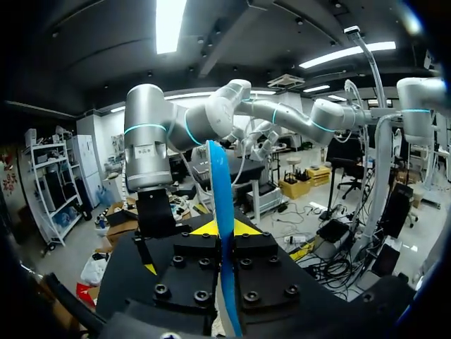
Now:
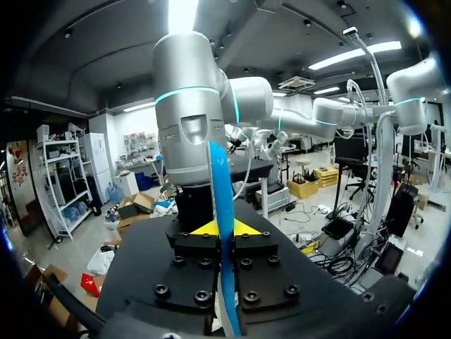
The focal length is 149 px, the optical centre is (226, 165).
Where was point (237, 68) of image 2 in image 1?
[226, 66]
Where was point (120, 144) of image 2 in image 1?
[108, 145]
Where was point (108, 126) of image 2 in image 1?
[96, 128]
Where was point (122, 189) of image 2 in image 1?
[112, 192]
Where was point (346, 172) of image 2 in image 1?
[338, 171]
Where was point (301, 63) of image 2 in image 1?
[292, 61]
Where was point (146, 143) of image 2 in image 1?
hidden
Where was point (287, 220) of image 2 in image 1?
[280, 222]
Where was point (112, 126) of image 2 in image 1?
[100, 127]
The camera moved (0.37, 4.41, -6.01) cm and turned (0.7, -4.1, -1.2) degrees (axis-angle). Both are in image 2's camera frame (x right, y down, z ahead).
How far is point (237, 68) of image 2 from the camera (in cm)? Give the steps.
In image 1: (226, 66)
Lens distortion: too large to triangulate
Estimated depth ≈ 411.5 cm
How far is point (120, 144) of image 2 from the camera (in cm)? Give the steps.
In image 1: (108, 145)
Lens distortion: too large to triangulate
Estimated depth ≈ 395.7 cm
